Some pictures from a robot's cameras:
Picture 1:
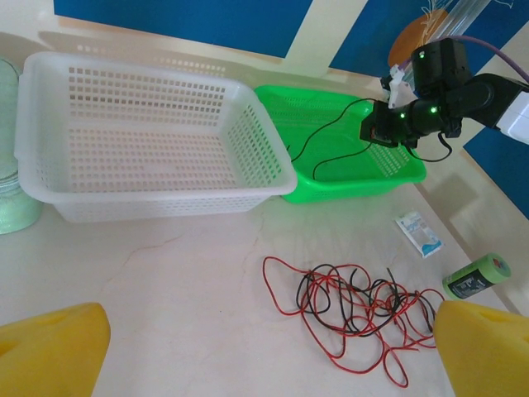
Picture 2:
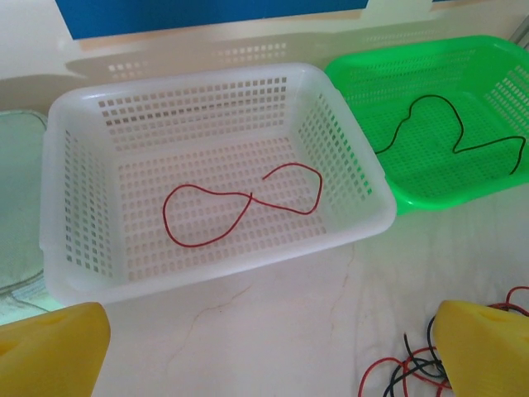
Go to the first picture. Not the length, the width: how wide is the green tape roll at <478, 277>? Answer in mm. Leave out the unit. 50
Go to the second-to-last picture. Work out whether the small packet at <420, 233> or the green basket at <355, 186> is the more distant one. small packet
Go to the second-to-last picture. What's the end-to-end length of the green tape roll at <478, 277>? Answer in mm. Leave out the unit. 117
